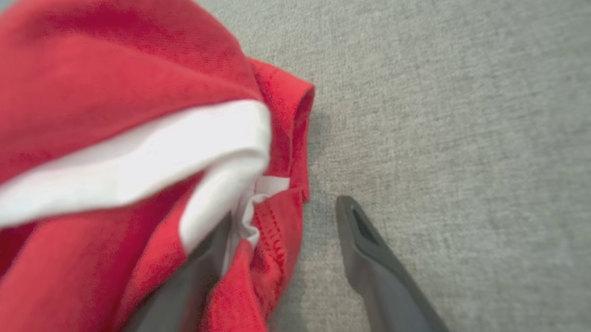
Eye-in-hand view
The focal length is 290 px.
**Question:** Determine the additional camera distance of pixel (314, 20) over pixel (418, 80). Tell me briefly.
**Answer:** The gap is 0.04m.

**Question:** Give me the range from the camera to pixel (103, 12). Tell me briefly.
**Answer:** That's 0.07m.

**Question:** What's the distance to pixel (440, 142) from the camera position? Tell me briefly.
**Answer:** Approximately 0.10m.

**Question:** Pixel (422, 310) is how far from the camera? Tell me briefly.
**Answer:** Around 0.07m.

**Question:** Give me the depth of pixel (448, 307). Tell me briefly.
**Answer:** Maybe 0.07m.

